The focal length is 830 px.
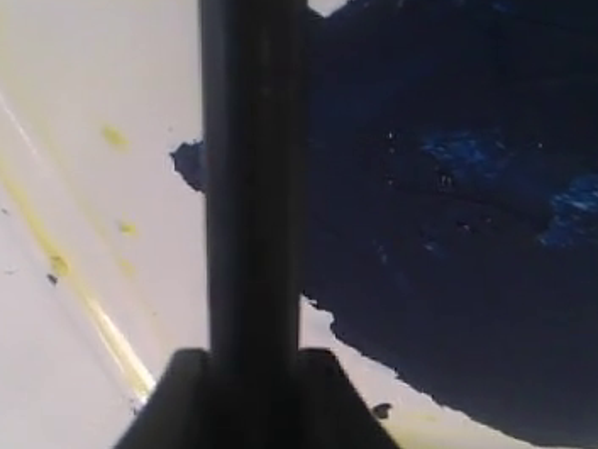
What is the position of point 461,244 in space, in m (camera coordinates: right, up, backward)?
(0.036, -0.004, -0.189)

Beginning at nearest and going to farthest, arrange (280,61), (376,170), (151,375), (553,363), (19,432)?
(280,61)
(376,170)
(553,363)
(151,375)
(19,432)

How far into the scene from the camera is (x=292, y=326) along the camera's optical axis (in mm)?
98

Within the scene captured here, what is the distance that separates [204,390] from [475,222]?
0.316 feet

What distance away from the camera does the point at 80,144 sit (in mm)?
205

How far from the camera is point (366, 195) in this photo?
0.613 feet

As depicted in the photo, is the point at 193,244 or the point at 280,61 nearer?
the point at 280,61

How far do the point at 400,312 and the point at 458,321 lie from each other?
1.4cm

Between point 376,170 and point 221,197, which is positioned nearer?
point 221,197

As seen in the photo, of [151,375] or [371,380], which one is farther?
[151,375]

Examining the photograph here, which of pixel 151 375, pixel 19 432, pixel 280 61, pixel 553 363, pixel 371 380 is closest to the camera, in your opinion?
pixel 280 61

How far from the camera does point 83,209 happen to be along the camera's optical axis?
22.2 cm

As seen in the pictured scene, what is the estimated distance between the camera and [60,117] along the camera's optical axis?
20.0cm

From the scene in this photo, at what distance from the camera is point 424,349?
221 mm

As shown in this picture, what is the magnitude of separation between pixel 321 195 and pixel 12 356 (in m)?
0.17

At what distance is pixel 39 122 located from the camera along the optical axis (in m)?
0.20

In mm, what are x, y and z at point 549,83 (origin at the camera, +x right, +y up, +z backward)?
(45, 25, -153)

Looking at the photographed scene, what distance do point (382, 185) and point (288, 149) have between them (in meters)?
0.10

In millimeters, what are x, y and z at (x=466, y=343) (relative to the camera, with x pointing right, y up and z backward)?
(41, -29, -213)

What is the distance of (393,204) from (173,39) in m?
0.06

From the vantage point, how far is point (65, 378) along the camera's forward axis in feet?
1.00

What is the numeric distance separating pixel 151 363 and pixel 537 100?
159 millimetres

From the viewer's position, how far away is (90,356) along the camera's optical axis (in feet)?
0.93
